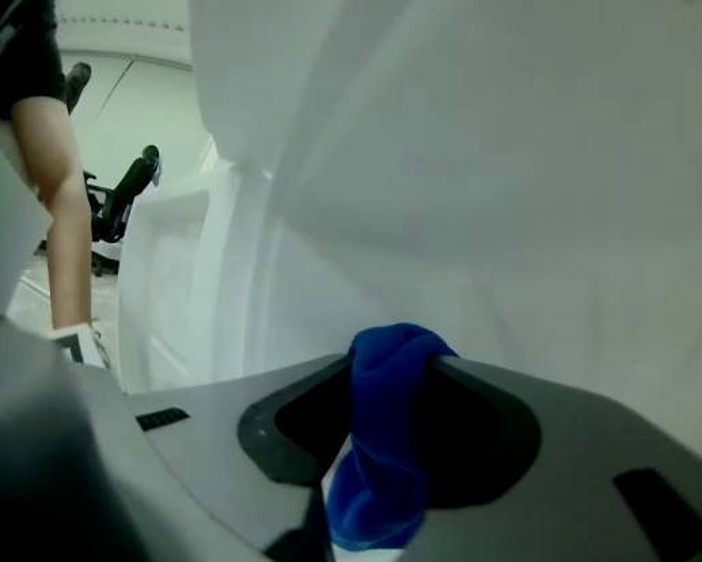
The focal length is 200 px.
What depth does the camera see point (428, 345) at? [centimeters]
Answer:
10.3 centimeters
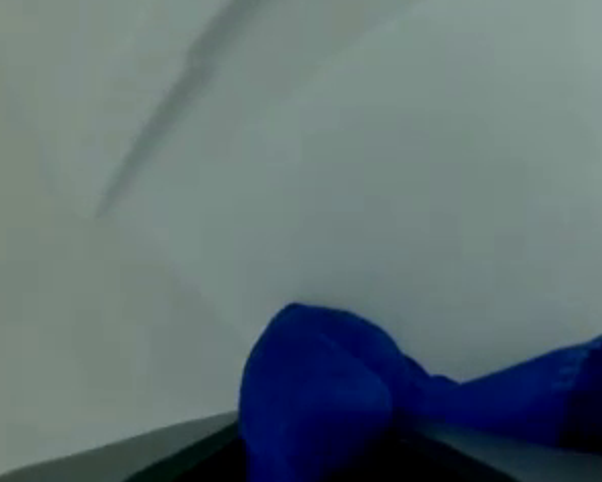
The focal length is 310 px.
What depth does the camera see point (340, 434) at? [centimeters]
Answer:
7.0 centimeters
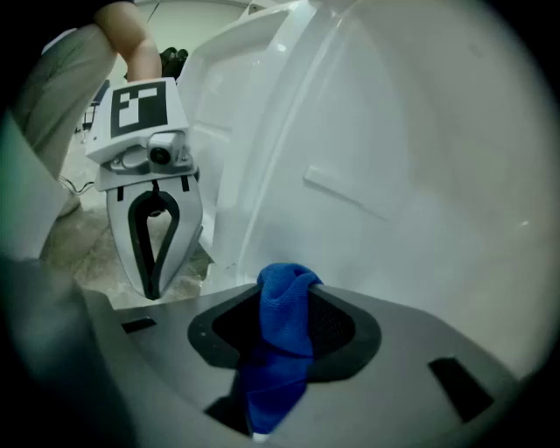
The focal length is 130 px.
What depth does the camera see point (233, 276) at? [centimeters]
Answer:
18.2 centimeters
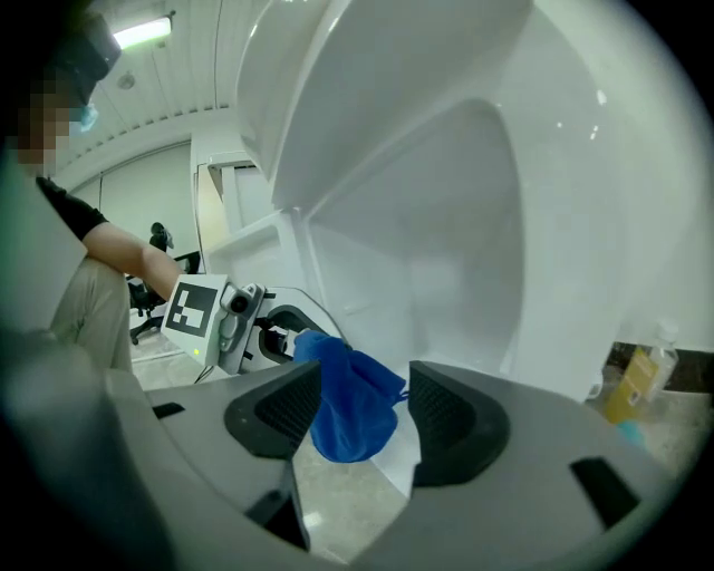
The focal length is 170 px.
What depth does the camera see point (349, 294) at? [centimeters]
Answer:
27.1 centimeters
